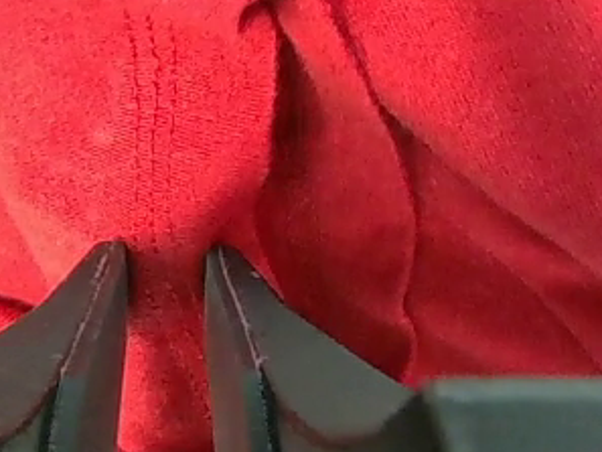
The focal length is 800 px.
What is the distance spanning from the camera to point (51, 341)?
93 mm

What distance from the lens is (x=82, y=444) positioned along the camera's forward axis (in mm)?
87

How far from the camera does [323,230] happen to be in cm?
15.2

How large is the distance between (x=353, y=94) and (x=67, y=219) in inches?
2.24

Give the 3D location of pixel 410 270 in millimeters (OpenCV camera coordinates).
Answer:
(20, 8, 155)

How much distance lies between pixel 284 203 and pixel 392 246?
0.82 inches

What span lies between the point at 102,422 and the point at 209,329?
0.04 metres

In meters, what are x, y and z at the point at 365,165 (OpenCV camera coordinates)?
(0.011, -0.011, 0.145)

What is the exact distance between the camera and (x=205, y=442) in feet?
0.56

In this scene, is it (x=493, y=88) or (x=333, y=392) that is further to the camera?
(x=493, y=88)

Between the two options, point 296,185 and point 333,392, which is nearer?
point 333,392

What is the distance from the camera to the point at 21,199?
0.491ft

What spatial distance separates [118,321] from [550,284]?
0.08m

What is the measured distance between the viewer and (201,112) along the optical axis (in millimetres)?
135

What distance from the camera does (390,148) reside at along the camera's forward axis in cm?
14.3

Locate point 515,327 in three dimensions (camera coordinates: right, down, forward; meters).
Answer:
(0.039, 0.018, 0.158)

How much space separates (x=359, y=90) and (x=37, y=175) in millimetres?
61

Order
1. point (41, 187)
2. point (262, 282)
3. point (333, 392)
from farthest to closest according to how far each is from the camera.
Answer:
1. point (41, 187)
2. point (262, 282)
3. point (333, 392)

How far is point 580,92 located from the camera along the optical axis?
0.13m

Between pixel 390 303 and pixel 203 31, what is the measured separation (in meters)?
0.06

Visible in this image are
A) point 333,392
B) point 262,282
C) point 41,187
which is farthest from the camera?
point 41,187

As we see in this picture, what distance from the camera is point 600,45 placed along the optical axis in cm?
12.6
